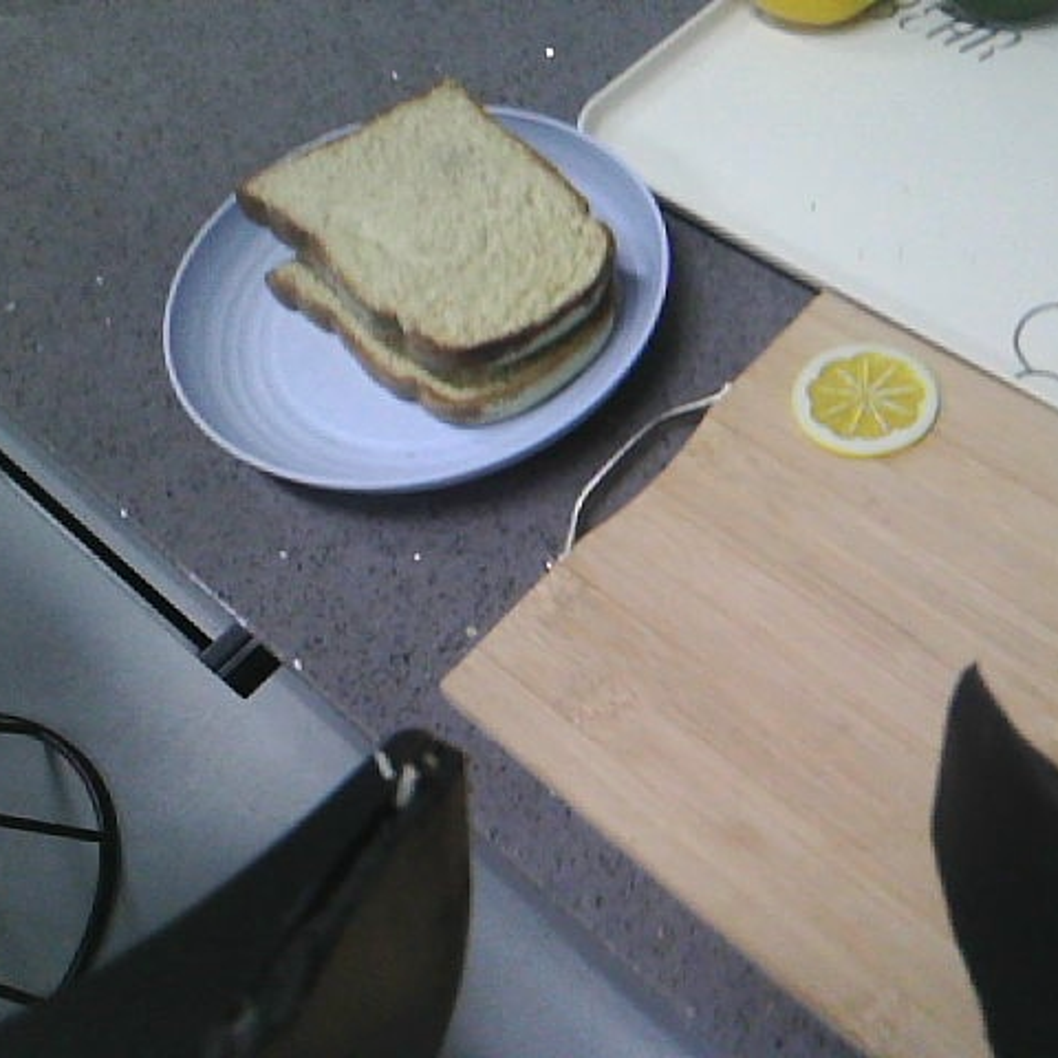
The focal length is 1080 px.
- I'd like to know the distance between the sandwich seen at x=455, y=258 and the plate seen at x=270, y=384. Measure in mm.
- Approx. 112 mm
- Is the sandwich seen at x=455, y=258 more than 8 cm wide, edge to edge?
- Yes
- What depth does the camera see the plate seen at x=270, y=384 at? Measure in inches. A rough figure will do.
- Approx. 19 in
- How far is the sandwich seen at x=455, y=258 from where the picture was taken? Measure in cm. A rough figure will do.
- Approx. 45 cm
